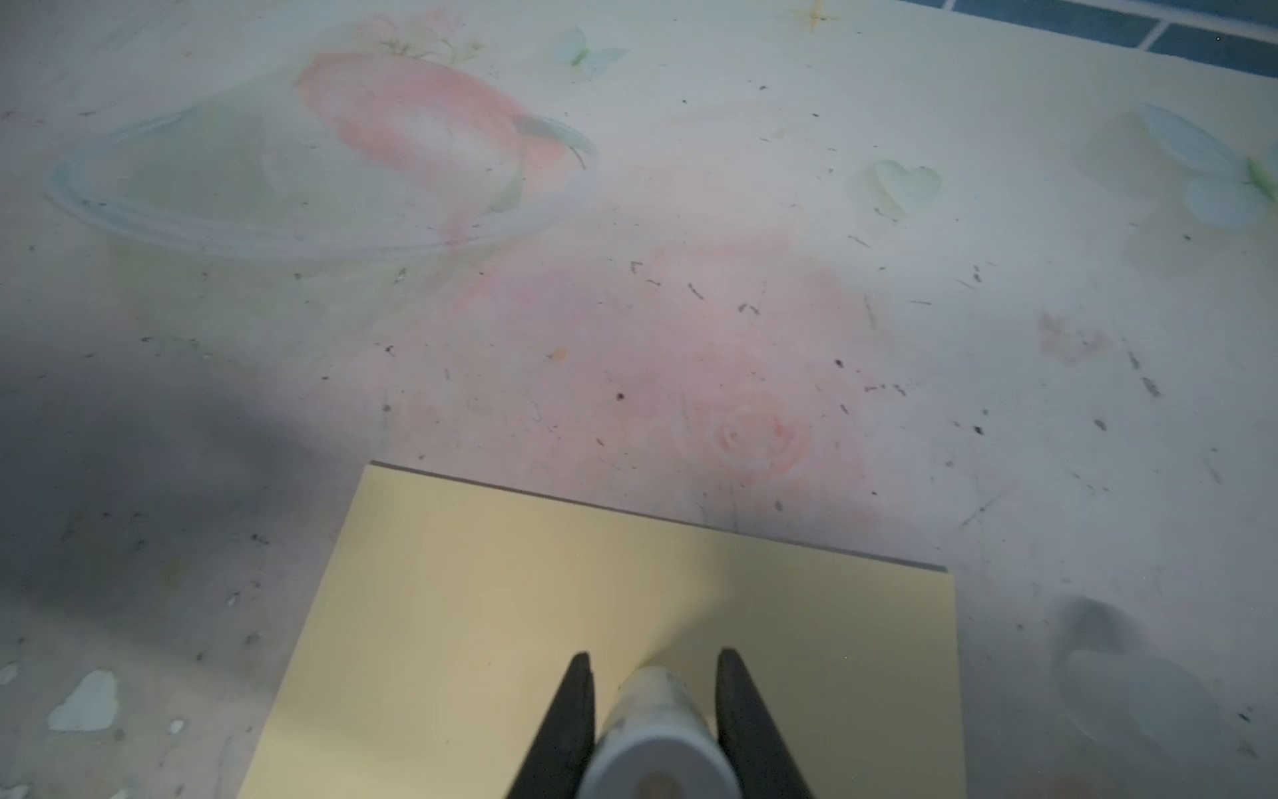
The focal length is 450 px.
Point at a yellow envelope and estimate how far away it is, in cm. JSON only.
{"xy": [484, 622], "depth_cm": 15.5}
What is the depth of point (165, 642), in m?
0.15
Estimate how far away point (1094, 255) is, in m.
0.22
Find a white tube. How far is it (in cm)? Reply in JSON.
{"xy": [653, 751], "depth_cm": 6.8}
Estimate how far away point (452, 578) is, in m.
0.16
